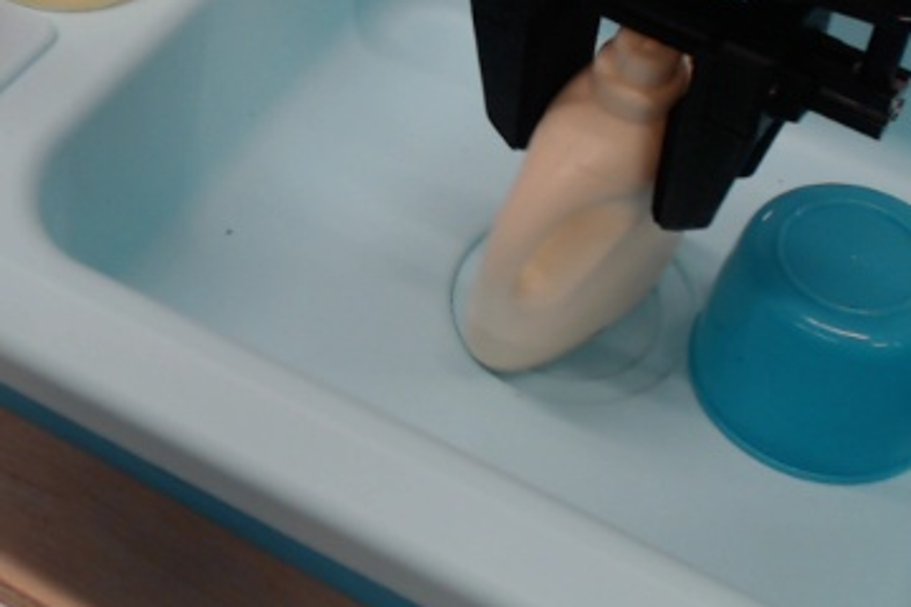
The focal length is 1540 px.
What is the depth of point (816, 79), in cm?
27.6
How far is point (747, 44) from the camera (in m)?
0.27
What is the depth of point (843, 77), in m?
0.27
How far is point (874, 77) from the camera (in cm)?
27.1
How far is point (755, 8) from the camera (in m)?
0.29
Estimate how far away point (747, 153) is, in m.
0.28
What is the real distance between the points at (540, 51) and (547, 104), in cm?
2.1
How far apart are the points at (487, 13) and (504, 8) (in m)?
0.005
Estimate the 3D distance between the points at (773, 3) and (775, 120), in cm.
2.1
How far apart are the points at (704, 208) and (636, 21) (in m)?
0.04
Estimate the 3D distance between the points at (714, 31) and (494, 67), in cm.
4.9
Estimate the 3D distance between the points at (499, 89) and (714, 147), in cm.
4.9
